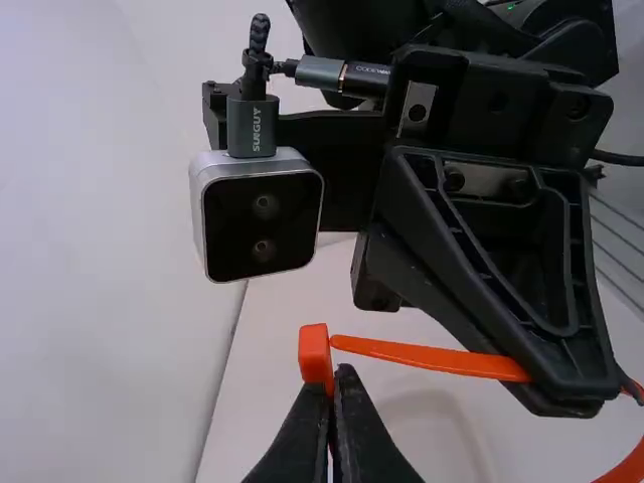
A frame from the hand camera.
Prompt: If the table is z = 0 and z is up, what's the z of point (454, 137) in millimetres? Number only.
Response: 438

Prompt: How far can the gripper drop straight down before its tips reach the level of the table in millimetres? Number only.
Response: 411

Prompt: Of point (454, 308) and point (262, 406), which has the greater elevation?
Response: point (454, 308)

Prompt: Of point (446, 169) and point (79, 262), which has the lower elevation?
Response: point (79, 262)

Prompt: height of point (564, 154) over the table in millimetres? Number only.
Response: 423

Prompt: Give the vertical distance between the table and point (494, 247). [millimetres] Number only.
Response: 402

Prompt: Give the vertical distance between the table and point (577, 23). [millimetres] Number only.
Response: 446

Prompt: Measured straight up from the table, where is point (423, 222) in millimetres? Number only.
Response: 428

